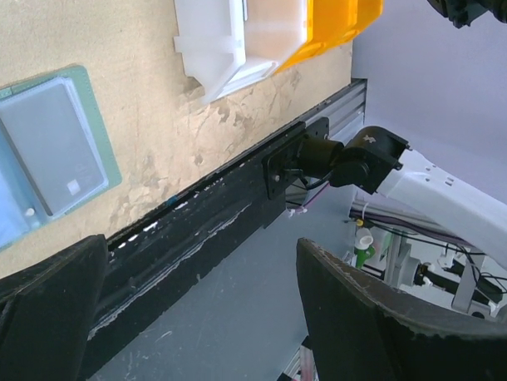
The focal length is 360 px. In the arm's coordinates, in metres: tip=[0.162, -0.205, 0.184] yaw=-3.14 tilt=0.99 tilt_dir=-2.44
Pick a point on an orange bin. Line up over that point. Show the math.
Orange bin: pixel (344, 10)
Spot straight below the gripper: (22, 174)
Error right in the picture ~ 0.374 m
Error up in the picture ~ 0.156 m
Picture right, in the arm's axes = (cos(yaw), sin(yaw)) = (cos(-3.14), sin(-3.14)) = (-1.000, -0.002)
Picture up, in the arm's axes = (-sin(yaw), cos(yaw)) = (0.002, -1.000)
Move = error right * picture right + error up * picture up = 0.374 * (-1.000, -0.002) + 0.156 * (0.002, -1.000) = (-0.374, -0.157) m
Target = tip + move = (0.162, -0.205) + (-0.374, -0.157) = (-0.212, -0.362) m
Distance to move = sqrt((-0.374)**2 + (-0.157)**2) = 0.406 m
Lined up before the move (within 0.02 m)? 0.406 >= 0.02, so no
